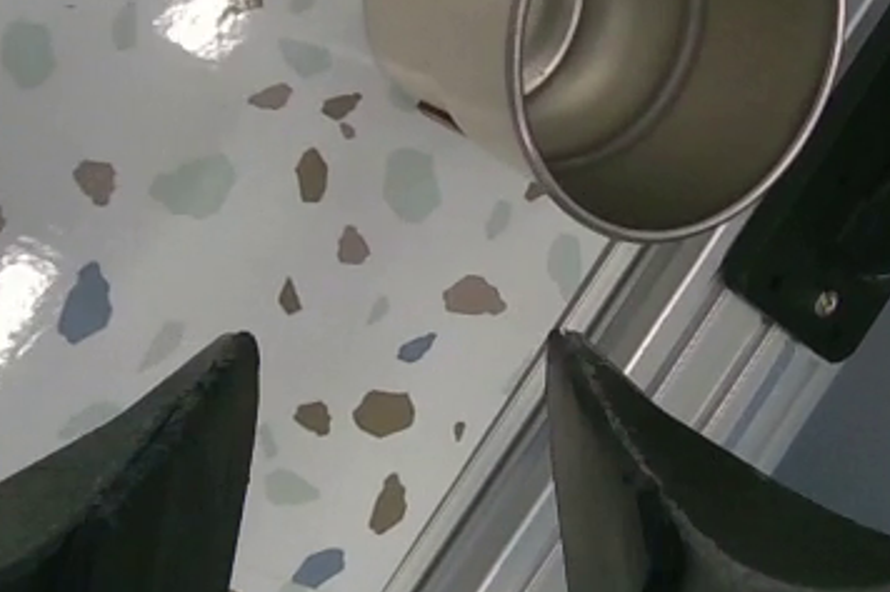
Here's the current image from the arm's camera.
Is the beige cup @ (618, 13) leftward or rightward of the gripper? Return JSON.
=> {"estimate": "right"}
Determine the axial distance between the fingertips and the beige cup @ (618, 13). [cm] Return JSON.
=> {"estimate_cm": 11}
